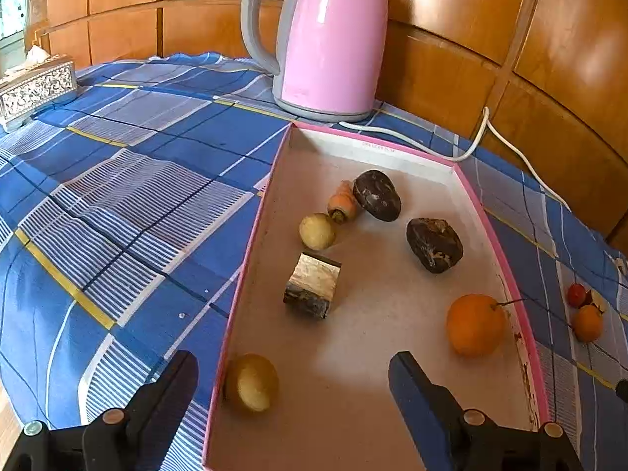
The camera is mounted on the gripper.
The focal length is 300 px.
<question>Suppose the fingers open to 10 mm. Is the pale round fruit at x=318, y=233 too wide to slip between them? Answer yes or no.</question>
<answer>Yes</answer>
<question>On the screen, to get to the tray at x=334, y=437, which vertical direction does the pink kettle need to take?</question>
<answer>Down</answer>
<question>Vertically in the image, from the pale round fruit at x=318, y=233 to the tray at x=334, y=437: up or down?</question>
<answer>Down</answer>
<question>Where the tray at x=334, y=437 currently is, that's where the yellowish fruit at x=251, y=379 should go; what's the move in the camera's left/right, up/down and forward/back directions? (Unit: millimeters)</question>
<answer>Right: 37 mm, down: 35 mm and forward: 10 mm</answer>
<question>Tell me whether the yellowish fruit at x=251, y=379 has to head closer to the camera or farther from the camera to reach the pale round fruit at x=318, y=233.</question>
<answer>Farther</answer>
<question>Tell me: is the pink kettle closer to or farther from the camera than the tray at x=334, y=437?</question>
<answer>Farther</answer>
